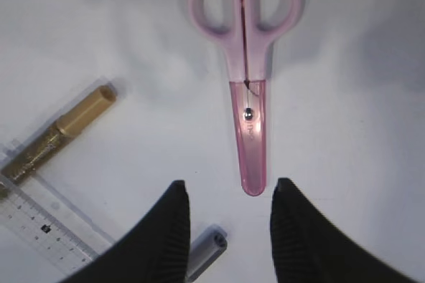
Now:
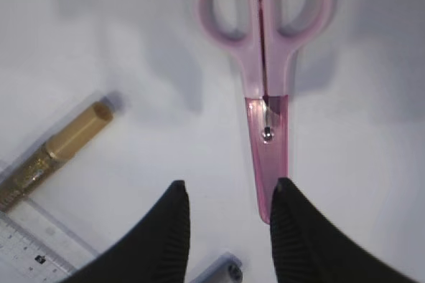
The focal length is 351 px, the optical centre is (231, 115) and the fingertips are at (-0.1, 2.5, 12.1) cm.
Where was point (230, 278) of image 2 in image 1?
[216, 245]
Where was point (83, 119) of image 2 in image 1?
[90, 99]
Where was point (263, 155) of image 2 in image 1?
[245, 133]
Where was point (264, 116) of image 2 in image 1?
[245, 98]
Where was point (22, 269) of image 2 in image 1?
[28, 239]
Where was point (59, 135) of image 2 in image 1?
[68, 113]
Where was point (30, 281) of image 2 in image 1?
[35, 251]
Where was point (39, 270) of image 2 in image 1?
[44, 239]
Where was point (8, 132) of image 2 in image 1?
[22, 114]
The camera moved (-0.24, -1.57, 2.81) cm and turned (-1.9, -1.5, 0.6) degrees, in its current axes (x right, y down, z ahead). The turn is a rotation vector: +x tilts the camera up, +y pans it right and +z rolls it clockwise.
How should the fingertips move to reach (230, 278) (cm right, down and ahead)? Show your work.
Same point in image 1: (216, 245)
Lens distortion: small
Corrected for the turn = (216, 245) rotated by (1.9, 1.5, -0.6) degrees = (227, 232)
Disparity in y = 232 − 278 = -46 px
Pixels from centre = 232 − 115 = 117 px
Depth = (focal length × move down − pixels from centre × move ahead) / disparity = (351 × (-1.57) − 117 × 2.81) / (-46) = (-551.07 − 328.77) / (-46) = -879.84 / (-46) = 19.1 cm
Right of the camera = (x − centre x) × depth / focal length = (230 − 231) × 19.1 / 351 = -0.1 cm
Down from the camera = (y − centre y) × depth / focal length = (278 − 115) × 19.1 / 351 = 8.9 cm
From the fingertips = (right, down, depth) − fingertips = (-0.1, 8.9, 19.1) − (-0.1, 2.5, 12.1) = (0.0, 6.4, 7.0) cm
Between the fingers? no
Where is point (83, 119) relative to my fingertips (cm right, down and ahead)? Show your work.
Same point in image 1: (90, 99)
Lens distortion: small
Corrected for the turn = (90, 99) rotated by (1.9, 1.5, -0.6) degrees = (100, 89)
Disparity in y = 89 − 119 = -30 px
Pixels from centre = 89 − 115 = -26 px
Depth = (focal length × move down − pixels from centre × move ahead) / disparity = (351 × (-1.57) − (-26) × 2.81) / (-30) = (-551.07 − (-73.06)) / (-30) = -478.01 / (-30) = 15.9 cm
Right of the camera = (x − centre x) × depth / focal length = (83 − 231) × 15.9 / 351 = -6.7 cm
Down from the camera = (y − centre y) × depth / focal length = (119 − 115) × 15.9 / 351 = 0.2 cm
From the fingertips = (right, down, depth) − fingertips = (-6.7, 0.2, 15.9) − (-0.1, 2.5, 12.1) = (-6.6, -2.3, 3.8) cm
Between the fingers? no
